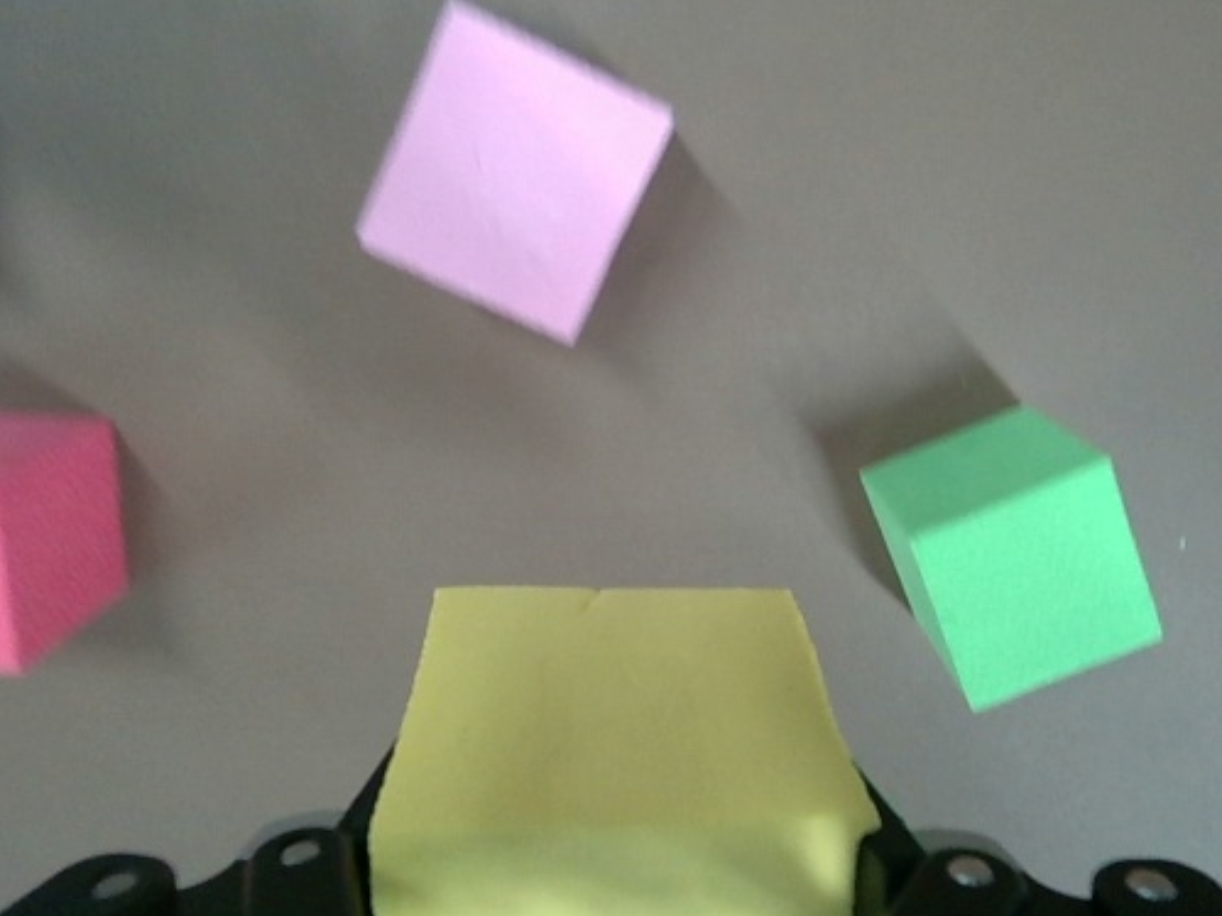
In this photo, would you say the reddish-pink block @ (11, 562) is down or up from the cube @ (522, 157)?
down

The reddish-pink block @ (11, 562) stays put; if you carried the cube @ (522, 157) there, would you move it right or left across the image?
left

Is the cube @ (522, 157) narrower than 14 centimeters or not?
Yes

